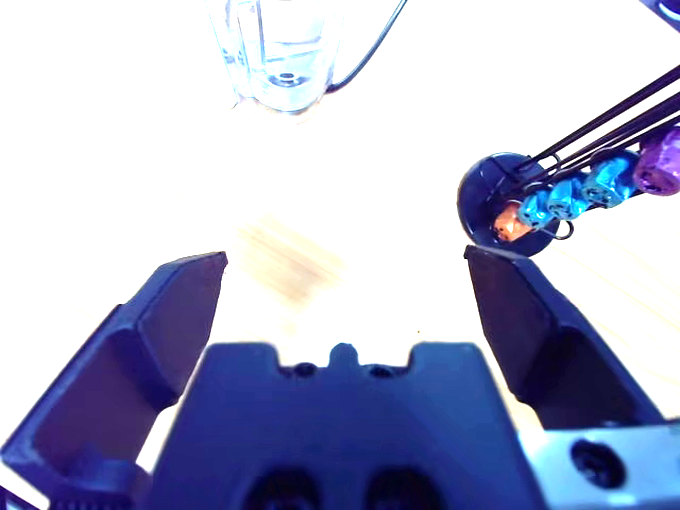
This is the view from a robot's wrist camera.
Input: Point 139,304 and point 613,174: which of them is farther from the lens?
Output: Point 613,174.
